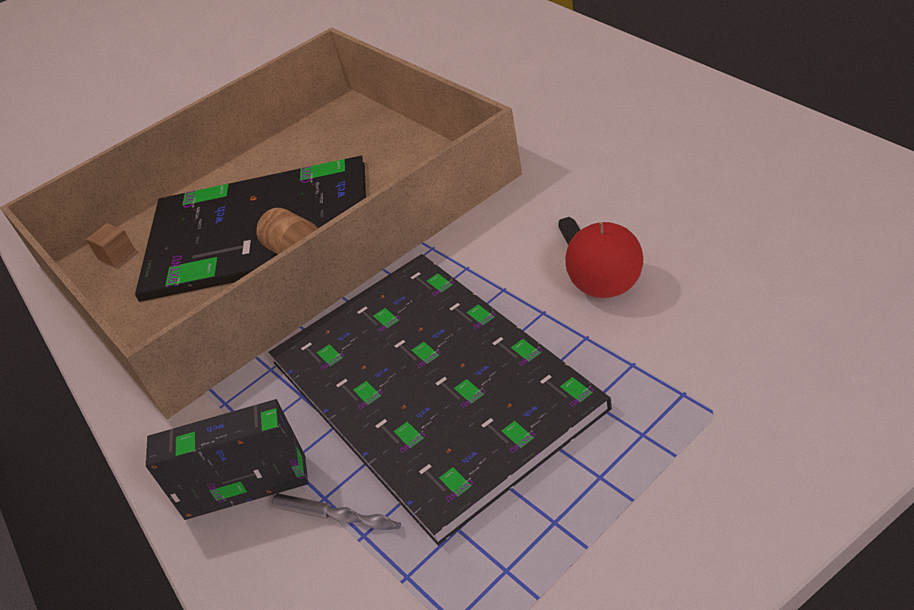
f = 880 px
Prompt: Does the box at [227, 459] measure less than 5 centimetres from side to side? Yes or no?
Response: No

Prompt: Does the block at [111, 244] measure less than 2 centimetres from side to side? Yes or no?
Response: No

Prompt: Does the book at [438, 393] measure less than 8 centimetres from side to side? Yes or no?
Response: No

